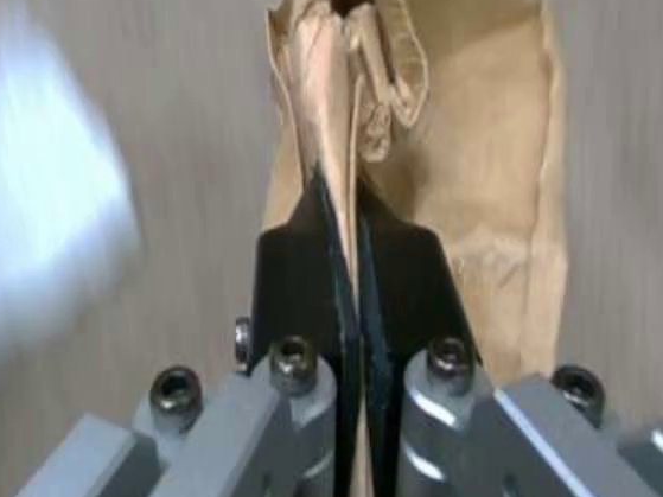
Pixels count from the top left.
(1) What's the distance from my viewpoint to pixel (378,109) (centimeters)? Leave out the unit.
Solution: 13.1
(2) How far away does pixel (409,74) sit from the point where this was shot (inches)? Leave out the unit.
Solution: 5.4
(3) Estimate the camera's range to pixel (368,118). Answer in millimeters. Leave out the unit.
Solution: 130
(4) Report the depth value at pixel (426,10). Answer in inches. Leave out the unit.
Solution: 5.6
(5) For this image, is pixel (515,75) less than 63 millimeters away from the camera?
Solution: No.
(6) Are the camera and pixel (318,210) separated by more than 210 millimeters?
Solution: No.
